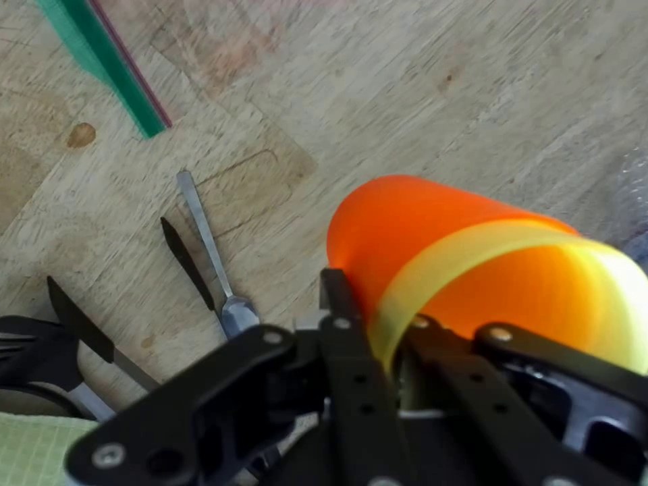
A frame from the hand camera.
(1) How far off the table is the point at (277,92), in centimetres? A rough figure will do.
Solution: 0 cm
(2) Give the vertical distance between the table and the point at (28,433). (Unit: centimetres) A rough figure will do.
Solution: 3 cm
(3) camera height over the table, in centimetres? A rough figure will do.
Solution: 30 cm
